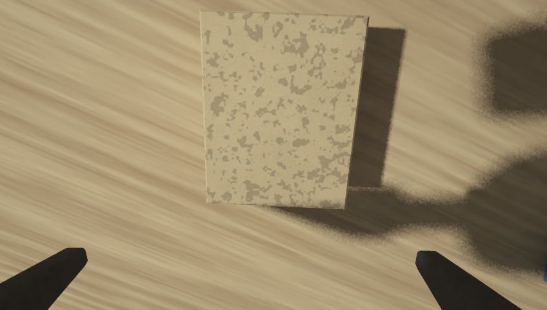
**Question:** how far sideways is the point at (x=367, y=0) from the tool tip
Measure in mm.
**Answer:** right 47 mm

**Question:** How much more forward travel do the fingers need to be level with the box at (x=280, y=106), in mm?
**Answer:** approximately 31 mm

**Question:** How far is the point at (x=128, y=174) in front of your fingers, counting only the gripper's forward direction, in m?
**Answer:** approximately 0.062 m

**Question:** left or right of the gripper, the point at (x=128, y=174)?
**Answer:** left

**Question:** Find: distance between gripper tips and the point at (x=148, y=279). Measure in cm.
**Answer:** approximately 11.2 cm

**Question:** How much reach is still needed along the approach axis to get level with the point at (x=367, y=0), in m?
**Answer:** approximately 0.062 m

